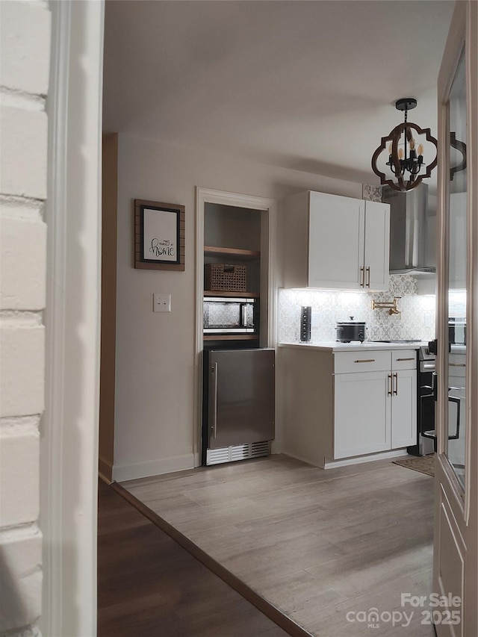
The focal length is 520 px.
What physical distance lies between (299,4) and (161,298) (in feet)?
7.37

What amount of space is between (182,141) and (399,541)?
3054mm

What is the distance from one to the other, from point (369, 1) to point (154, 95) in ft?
4.63

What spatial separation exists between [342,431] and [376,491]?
63 centimetres

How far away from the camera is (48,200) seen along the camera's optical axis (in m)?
0.47

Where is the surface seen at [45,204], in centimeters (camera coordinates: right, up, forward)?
(-17, 10, 47)

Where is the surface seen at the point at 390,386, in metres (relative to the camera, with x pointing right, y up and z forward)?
(1.28, -0.57, 4.39)

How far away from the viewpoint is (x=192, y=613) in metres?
2.08

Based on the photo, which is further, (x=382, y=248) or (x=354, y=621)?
(x=382, y=248)

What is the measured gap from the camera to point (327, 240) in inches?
176

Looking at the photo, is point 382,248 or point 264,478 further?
point 382,248

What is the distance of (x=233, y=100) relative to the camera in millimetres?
3182

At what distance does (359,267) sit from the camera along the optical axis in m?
4.70

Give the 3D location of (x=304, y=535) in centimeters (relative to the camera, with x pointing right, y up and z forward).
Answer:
(35, -117, 281)

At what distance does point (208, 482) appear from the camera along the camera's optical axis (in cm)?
375

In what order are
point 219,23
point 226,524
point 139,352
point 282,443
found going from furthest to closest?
point 282,443
point 139,352
point 226,524
point 219,23

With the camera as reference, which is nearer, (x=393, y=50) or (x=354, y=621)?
(x=354, y=621)

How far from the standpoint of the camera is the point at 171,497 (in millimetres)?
3406

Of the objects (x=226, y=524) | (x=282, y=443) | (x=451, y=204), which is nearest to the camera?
(x=451, y=204)

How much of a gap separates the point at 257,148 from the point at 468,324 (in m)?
3.13

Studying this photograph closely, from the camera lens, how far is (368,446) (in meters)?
4.27

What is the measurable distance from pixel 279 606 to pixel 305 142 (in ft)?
10.2

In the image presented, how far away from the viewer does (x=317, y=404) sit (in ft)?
13.9
